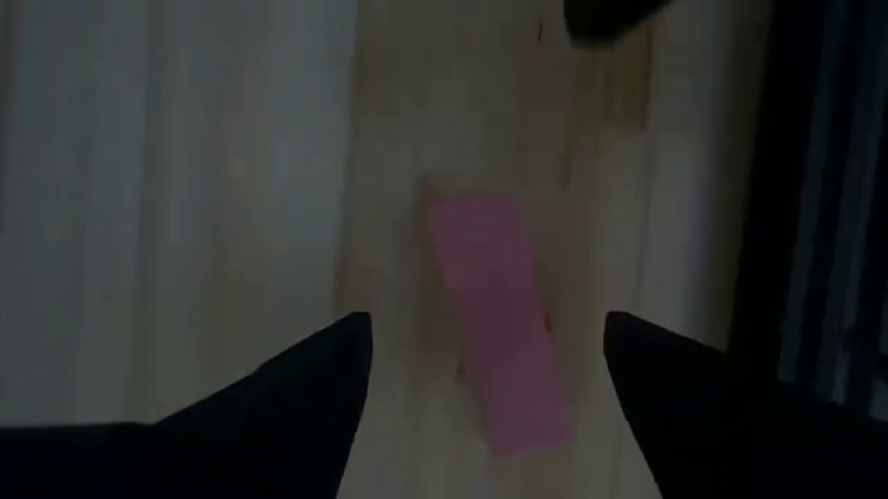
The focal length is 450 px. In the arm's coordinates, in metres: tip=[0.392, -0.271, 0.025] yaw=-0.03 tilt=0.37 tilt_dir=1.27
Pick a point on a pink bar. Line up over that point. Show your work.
Pink bar: at (496, 326)
Spot straight below the gripper: (476, 315)
Gap right in the picture ≈ 0.006 m
Gap up in the picture ≈ -0.003 m
Picture right, in the arm's axes = (cos(yaw), sin(yaw)) = (cos(-0.03), sin(-0.03)) = (1.000, -0.030)
Picture up, in the arm's axes = (-sin(yaw), cos(yaw)) = (0.030, 1.000)
Move = gap right × picture right + gap up × picture up = 0.006 × (1.000, -0.030) + (-0.003) × (0.030, 1.000) = (0.006, -0.003) m
Target = tip + move = (0.392, -0.271) + (0.006, -0.003) = (0.398, -0.274) m
Distance to move = √(0.006² + (-0.003)²) = 0.007 m
Lined up already (within 0.02 m)? 0.007 < 0.02, so yes
